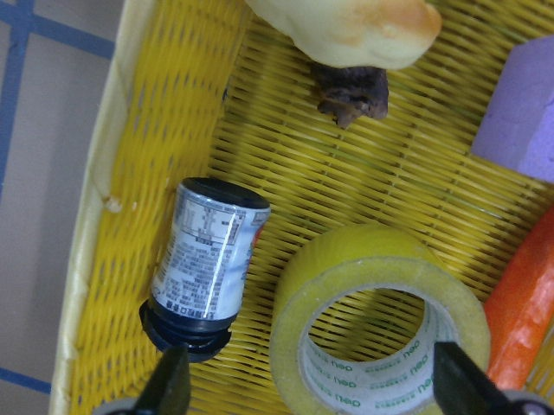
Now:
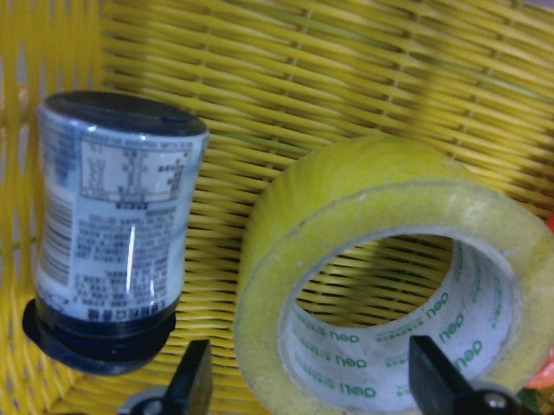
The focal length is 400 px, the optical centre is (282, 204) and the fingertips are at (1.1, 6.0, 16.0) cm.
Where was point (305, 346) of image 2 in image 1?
[313, 365]
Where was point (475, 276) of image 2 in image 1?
[436, 327]
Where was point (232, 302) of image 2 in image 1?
[263, 329]
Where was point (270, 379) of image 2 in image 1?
[289, 379]
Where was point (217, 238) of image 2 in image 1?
[260, 281]
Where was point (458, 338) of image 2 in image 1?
[422, 371]
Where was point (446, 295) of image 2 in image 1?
[418, 342]
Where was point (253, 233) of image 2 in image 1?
[285, 279]
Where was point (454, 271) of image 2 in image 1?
[424, 324]
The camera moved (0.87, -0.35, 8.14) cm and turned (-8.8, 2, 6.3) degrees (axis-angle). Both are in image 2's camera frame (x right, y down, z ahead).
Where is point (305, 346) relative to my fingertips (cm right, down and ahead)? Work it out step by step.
Same point in image 1: (313, 365)
Lens distortion: small
With the camera's turn undone = (313, 365) rotated by (8.8, -2, -6.3) degrees = (311, 294)
Parallax in y = 294 - 346 = -52 px
Pixels from centre = 294 - 204 = 90 px
Depth = (focal length * move down - pixels from centre * move ahead) / parallax = (400 * (-0.35) - 90 * 8.14) / (-52) = (-140 - 732.6) / (-52) = -872.6 / (-52) = 16.8 cm
Right of the camera = (x - centre x) * depth / focal length = (305 - 282) * 16.8 / 400 = 1.0 cm
Down from the camera = (y - centre y) * depth / focal length = (346 - 204) * 16.8 / 400 = 6.0 cm
Offset = (right, down, depth) - fingertips = (1.0, 6.0, 16.8) - (1.1, 6.0, 16.0) = (-0.1, 0.0, 0.8) cm
Between the fingers? maybe
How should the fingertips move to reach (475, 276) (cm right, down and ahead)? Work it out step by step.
Same point in image 1: (436, 327)
Lens distortion: small
With the camera's turn undone = (436, 327) rotated by (8.8, -2, -6.3) degrees = (424, 245)
Parallax in x = 424 - 475 = -51 px
Pixels from centre = 424 - 282 = 142 px
Depth = (focal length * move right - pixels from centre * move ahead) / parallax = (400 * 0.87 - 142 * 8.14) / (-51) = (348 - 1155.88) / (-51) = -807.88 / (-51) = 15.8 cm
Right of the camera = (x - centre x) * depth / focal length = (475 - 282) * 15.8 / 400 = 7.6 cm
Down from the camera = (y - centre y) * depth / focal length = (276 - 204) * 15.8 / 400 = 2.8 cm
Offset = (right, down, depth) - fingertips = (7.6, 2.8, 15.8) - (1.1, 6.0, 16.0) = (6.5, -3.2, -0.2) cm
Between the fingers? no
